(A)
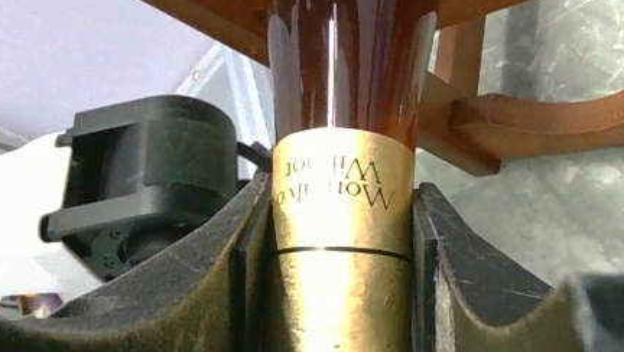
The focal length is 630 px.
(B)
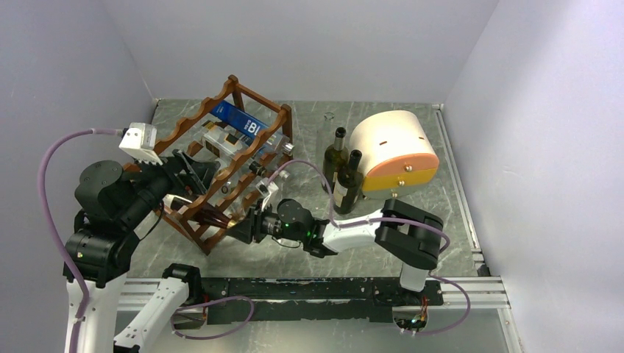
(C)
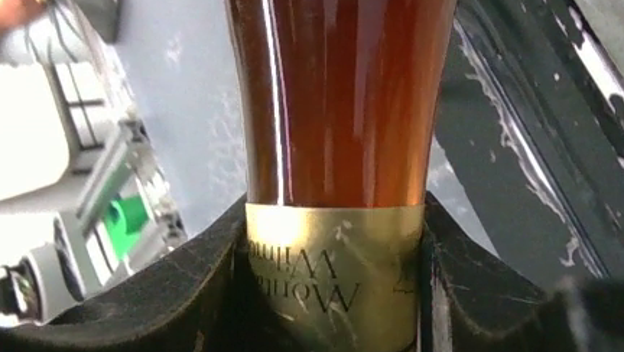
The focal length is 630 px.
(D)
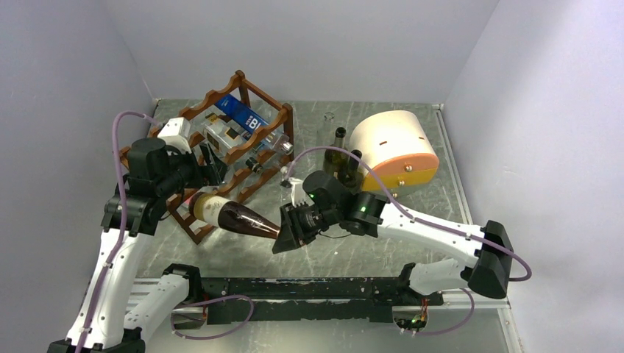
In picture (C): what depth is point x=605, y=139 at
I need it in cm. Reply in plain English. Point x=605, y=139 sits about 29.6 cm away.
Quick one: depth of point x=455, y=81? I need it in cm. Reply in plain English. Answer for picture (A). About 28.3 cm.
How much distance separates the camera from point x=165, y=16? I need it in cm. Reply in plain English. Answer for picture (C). Point x=165, y=16 sits about 64.4 cm away.
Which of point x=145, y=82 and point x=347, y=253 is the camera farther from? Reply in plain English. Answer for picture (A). Point x=145, y=82 is the farther one.
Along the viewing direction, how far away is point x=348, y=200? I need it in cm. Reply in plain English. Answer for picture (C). Roughly 10.7 cm.
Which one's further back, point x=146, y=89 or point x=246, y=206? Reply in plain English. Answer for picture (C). It's point x=146, y=89.
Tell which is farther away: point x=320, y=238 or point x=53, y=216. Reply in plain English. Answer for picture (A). It would be point x=53, y=216.
